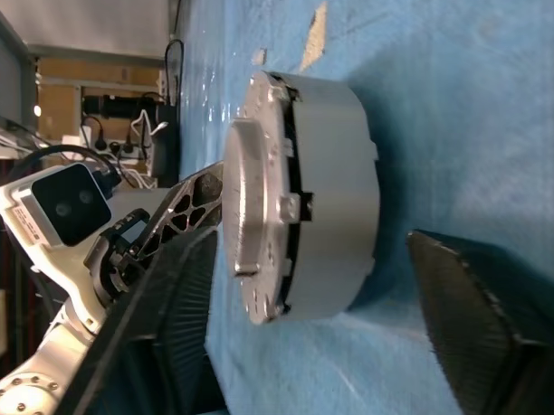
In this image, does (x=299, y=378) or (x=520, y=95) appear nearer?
(x=520, y=95)

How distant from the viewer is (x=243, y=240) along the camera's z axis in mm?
102

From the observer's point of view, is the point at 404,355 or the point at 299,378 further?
the point at 299,378

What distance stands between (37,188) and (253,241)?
0.474 ft

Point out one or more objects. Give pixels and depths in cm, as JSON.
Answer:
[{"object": "housing", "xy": [333, 194], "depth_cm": 9.6}, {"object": "lid", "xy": [252, 213], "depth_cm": 9.9}]

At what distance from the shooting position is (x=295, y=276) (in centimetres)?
9.7

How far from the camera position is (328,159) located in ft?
0.322

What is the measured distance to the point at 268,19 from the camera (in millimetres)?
221

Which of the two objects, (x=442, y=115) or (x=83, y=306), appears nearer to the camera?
(x=442, y=115)

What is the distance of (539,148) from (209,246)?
0.076 metres

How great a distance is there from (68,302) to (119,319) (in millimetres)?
185

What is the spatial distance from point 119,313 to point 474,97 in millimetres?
92

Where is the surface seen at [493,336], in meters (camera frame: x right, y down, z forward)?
(0.039, 0.023, 0.064)

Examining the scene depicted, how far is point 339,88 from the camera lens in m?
0.110

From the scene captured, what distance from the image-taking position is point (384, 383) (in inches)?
4.56

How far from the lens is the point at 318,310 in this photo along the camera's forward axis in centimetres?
10.7

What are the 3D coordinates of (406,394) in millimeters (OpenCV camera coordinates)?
(38, 55, 106)

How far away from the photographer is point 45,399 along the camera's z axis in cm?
22.4
